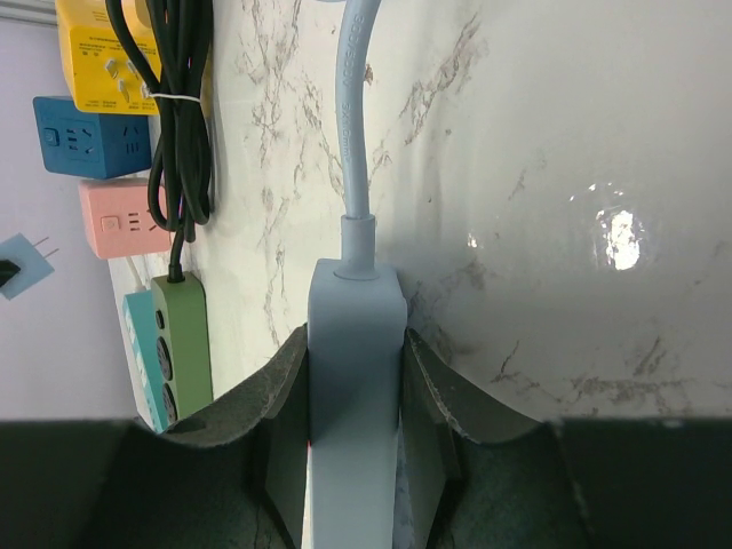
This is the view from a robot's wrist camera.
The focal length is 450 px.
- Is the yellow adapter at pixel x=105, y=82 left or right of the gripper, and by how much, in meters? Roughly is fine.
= left 0.18
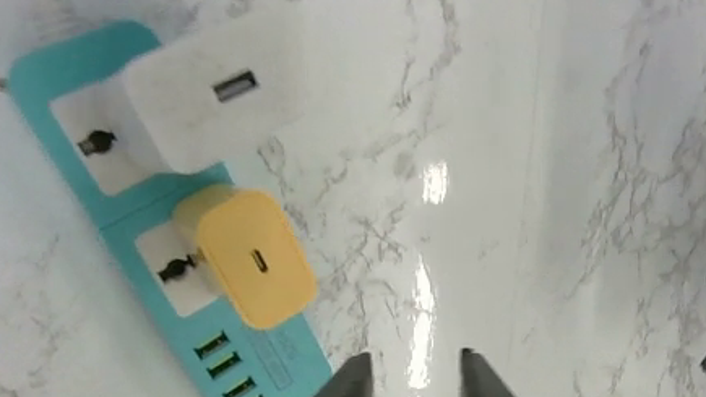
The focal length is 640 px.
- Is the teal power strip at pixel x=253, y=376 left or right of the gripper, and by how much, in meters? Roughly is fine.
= left 0.06
